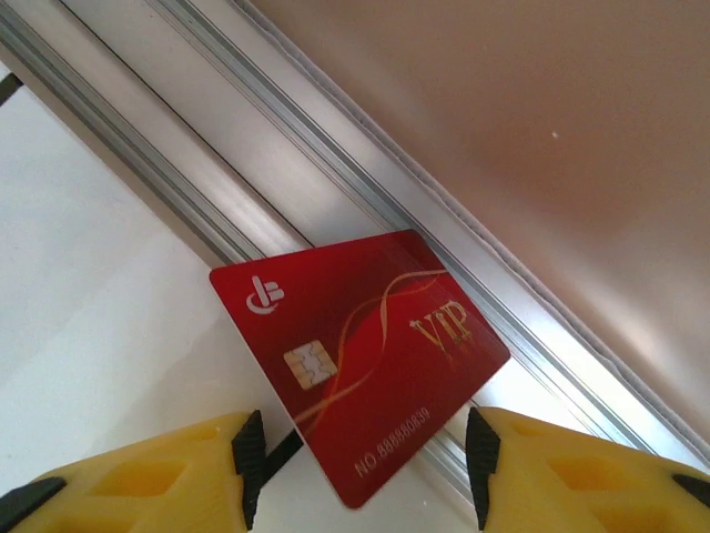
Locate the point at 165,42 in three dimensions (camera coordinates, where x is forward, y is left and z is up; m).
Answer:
(0.101, 0.044, 0.053)

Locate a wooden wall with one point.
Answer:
(533,111)

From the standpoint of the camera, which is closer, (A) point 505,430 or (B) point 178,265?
(A) point 505,430

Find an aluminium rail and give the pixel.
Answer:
(277, 167)

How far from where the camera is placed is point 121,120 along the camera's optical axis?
0.100 m

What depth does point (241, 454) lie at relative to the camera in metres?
0.079

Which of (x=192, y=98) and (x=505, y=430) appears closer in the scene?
(x=505, y=430)

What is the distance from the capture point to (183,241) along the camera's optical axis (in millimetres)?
98

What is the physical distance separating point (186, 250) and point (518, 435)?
0.077 m

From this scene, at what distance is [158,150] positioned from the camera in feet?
0.327

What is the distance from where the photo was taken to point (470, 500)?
0.324 ft

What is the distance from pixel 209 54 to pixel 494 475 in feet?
0.361

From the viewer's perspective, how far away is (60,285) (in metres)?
0.097

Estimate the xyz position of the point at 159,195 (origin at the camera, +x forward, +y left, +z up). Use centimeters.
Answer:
(9.8, 4.4, 1.7)

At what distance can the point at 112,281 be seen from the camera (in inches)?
3.82

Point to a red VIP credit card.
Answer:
[361,355]

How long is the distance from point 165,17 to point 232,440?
9.6cm

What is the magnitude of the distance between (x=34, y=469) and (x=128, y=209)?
0.200 feet

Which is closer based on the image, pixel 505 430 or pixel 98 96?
pixel 505 430

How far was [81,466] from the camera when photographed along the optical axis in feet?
0.219
